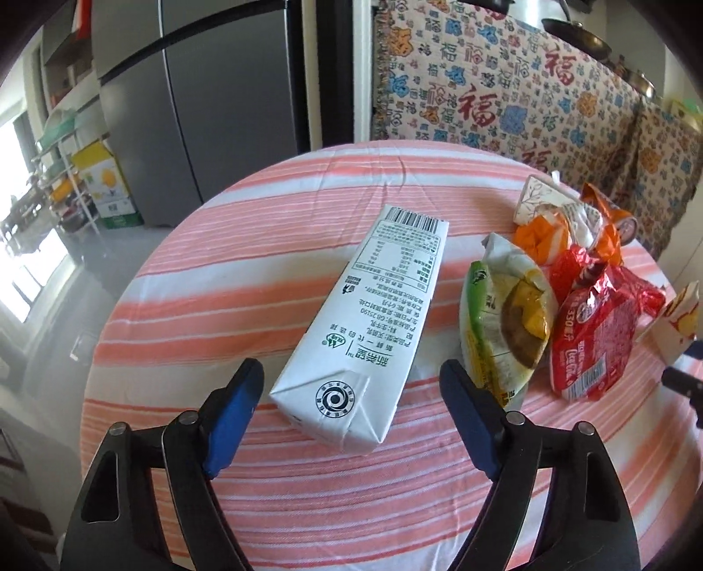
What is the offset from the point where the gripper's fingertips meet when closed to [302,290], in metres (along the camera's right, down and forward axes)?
(-0.031, -0.030, 0.056)

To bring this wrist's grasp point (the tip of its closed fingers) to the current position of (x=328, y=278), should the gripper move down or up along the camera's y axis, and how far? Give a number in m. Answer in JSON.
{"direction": "up", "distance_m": 0.039}

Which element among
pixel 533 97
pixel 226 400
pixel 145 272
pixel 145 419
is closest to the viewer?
pixel 226 400

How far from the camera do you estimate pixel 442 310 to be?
0.175m

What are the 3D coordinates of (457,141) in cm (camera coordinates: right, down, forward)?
(36.3, -47.1, 74.6)

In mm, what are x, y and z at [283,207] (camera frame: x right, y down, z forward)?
(-63, -75, 252)

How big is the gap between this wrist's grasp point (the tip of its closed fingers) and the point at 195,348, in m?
0.101

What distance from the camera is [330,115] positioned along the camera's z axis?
2.384ft

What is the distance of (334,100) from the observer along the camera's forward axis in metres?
0.685

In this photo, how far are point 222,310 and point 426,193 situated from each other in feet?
0.770

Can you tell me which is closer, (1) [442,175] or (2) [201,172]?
(1) [442,175]

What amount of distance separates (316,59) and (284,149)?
0.343 meters

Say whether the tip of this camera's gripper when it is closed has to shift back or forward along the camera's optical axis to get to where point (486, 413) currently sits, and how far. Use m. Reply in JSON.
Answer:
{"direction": "back", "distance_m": 0.060}

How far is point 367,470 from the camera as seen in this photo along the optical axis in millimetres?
111

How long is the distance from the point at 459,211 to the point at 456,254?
69 millimetres

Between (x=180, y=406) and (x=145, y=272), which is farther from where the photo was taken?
(x=145, y=272)

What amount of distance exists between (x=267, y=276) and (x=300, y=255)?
0.104ft

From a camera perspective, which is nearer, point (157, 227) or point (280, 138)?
point (280, 138)

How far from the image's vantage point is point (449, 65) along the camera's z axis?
0.558 metres

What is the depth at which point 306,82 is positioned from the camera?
2.167 ft

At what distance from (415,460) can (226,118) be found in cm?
103.2

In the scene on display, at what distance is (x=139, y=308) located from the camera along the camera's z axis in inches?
6.58

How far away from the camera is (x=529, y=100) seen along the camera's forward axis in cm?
55.0

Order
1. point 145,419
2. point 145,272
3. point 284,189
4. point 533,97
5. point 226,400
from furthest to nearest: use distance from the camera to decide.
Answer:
point 533,97 → point 284,189 → point 145,272 → point 145,419 → point 226,400

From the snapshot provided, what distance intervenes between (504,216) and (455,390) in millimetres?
236

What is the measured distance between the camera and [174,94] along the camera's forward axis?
0.652 m

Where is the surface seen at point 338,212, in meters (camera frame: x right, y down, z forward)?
(-0.008, -0.068, 0.249)
